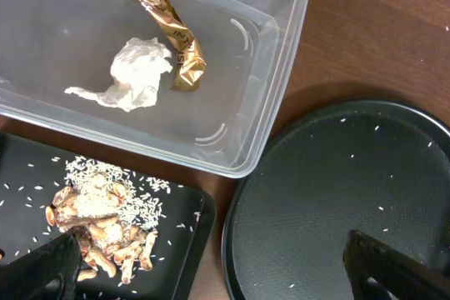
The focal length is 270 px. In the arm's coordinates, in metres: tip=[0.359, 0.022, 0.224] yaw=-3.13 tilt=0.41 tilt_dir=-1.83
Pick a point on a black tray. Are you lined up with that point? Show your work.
Black tray: at (6, 227)
Going straight down, the gripper lands at: (191, 166)
Offset right in the image ~ -0.212 m
Offset up in the image ~ -0.072 m
Image right, in the arm's axes = (cos(yaw), sin(yaw)) = (cos(-3.13), sin(-3.13)) = (-1.000, -0.012)
Image up, in the arm's axes = (-sin(yaw), cos(yaw)) = (0.012, -1.000)
Move = offset right * image right + offset up * image up = -0.212 * (-1.000, -0.012) + (-0.072) * (0.012, -1.000) = (0.211, 0.075) m
Target = tip + move = (0.359, 0.022) + (0.211, 0.075) = (0.570, 0.097) m
Length of the move = sqrt(0.211**2 + 0.075**2) = 0.224 m
Lined up (within 0.02 m)? 0.224 >= 0.02, so no
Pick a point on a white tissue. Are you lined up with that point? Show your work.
White tissue: at (139, 66)
Going straight down, the gripper lands at: (191, 166)
Offset right in the image ~ -0.053 m
Offset up in the image ~ 0.104 m
Image right, in the arm's axes = (cos(yaw), sin(yaw)) = (cos(-3.13), sin(-3.13)) = (-1.000, -0.012)
Image up, in the arm's axes = (-sin(yaw), cos(yaw)) = (0.012, -1.000)
Move = offset right * image right + offset up * image up = -0.053 * (-1.000, -0.012) + 0.104 * (0.012, -1.000) = (0.054, -0.103) m
Target = tip + move = (0.359, 0.022) + (0.054, -0.103) = (0.413, -0.081) m
Length of the move = sqrt(0.054**2 + (-0.103)**2) = 0.116 m
Lined up (within 0.02 m)? 0.116 >= 0.02, so no
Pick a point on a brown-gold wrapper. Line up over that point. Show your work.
Brown-gold wrapper: at (191, 61)
Going straight down, the gripper lands at: (191, 166)
Offset right in the image ~ -0.003 m
Offset up in the image ~ 0.116 m
Image right, in the arm's axes = (cos(yaw), sin(yaw)) = (cos(-3.13), sin(-3.13)) = (-1.000, -0.012)
Image up, in the arm's axes = (-sin(yaw), cos(yaw)) = (0.012, -1.000)
Move = offset right * image right + offset up * image up = -0.003 * (-1.000, -0.012) + 0.116 * (0.012, -1.000) = (0.004, -0.116) m
Target = tip + move = (0.359, 0.022) + (0.004, -0.116) = (0.363, -0.094) m
Length of the move = sqrt(0.004**2 + (-0.116)**2) = 0.116 m
Lined up before moving (within 0.02 m)? 0.116 >= 0.02, so no
